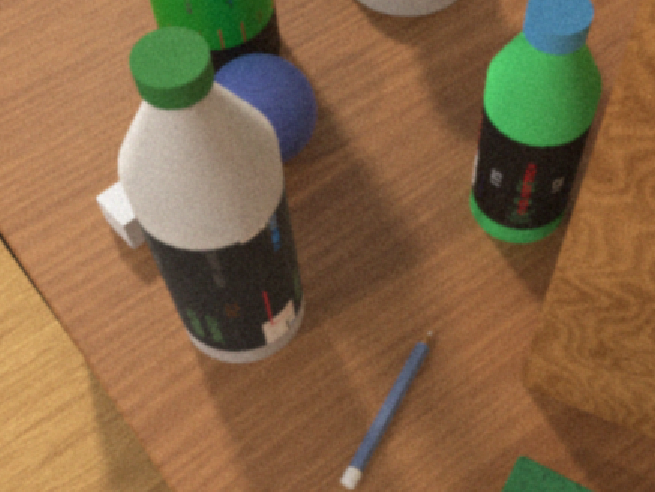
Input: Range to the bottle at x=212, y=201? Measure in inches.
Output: 15.2
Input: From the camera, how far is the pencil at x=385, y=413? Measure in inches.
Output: 19.3
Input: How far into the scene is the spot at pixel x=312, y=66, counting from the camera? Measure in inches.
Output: 24.4
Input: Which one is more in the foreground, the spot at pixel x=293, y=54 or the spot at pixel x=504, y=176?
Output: spot at pixel x=504, y=176
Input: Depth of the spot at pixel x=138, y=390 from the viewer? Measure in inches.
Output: 20.2
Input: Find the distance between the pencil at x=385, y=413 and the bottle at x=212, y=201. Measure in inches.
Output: 6.6
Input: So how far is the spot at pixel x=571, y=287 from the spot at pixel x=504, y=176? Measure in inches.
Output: 4.5
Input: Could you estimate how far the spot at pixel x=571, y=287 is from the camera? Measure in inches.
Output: 15.6
